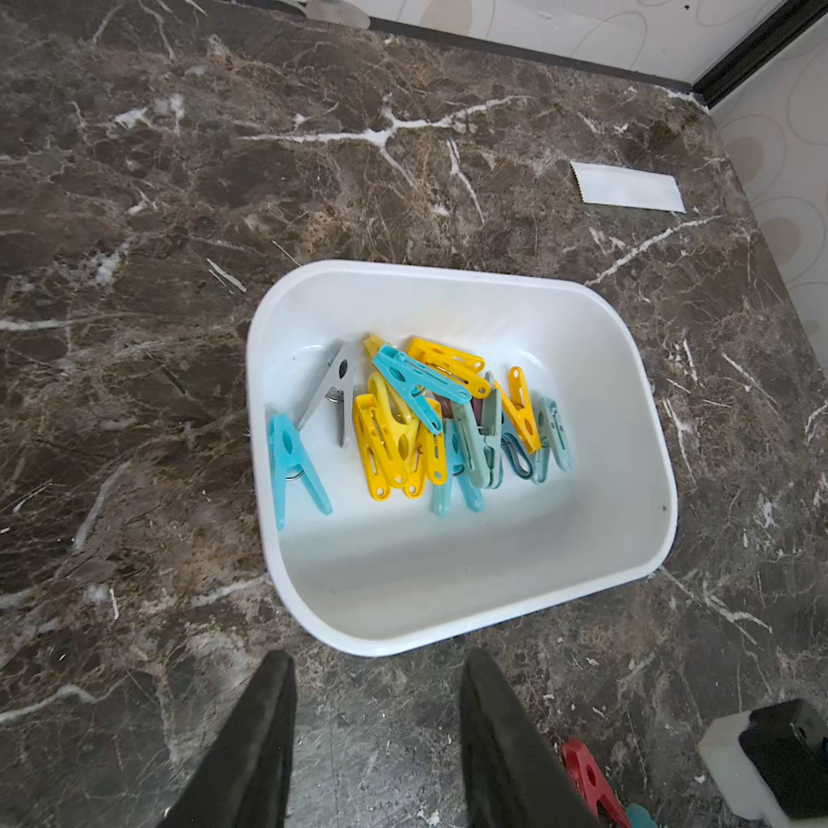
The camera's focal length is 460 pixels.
Suppose the camera faces due south. Is the red clothespin @ (x=583, y=769) on the east or west side of the teal clothespin @ (x=288, y=452)?
a) east
b) west
b
Is more or less of the red clothespin @ (x=583, y=769) found on the photo's right half than on its left half?
a) more
b) less
a
If a horizontal line sweeps up the photo from its bottom edge, which would it touch first, the teal clothespin @ (x=288, y=452) or the red clothespin @ (x=583, y=769)?
a) the red clothespin
b) the teal clothespin
a
